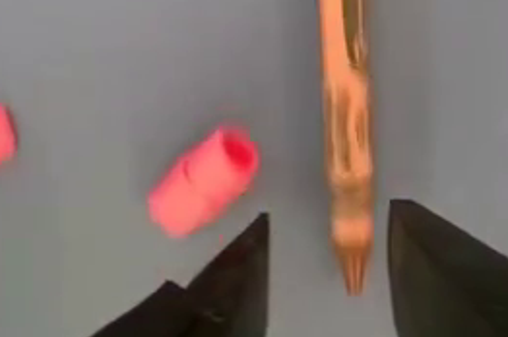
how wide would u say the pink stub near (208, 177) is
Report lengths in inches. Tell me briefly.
To fit around the pink stub near (208, 177), the fingers should spread 0.5 in.
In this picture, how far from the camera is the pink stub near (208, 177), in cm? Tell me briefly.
The range from the camera to the pink stub near (208, 177) is 11.4 cm.
